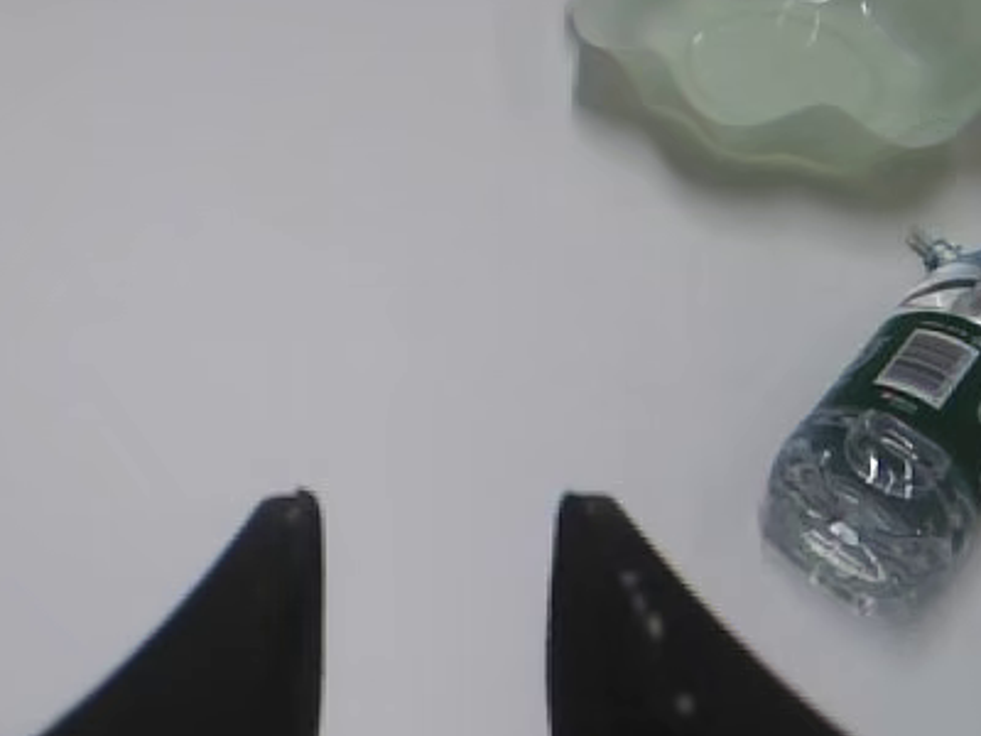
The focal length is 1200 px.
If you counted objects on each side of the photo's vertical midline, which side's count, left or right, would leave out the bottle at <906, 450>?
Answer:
left
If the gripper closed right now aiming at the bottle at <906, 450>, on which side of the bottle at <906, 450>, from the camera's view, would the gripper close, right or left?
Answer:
left
